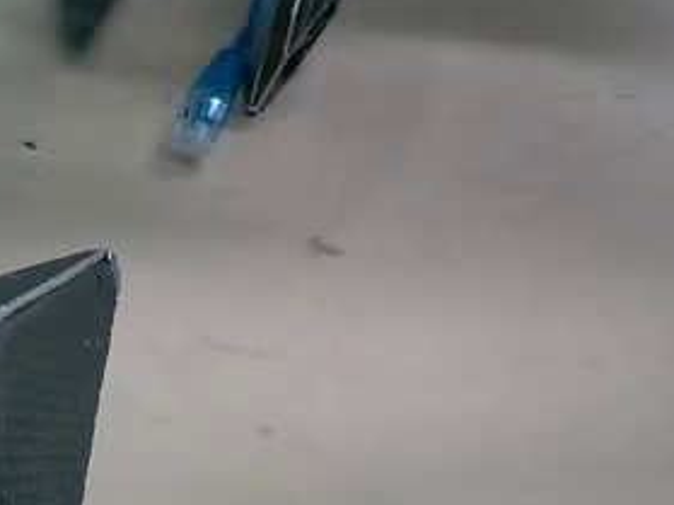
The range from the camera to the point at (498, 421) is 20 centimeters.
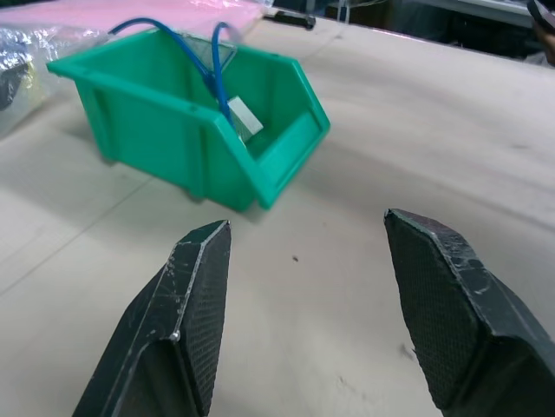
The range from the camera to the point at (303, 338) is 18 centimeters.
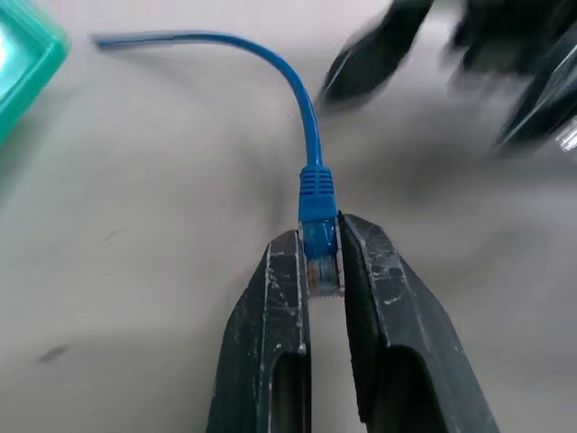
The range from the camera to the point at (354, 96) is 17 centimeters.
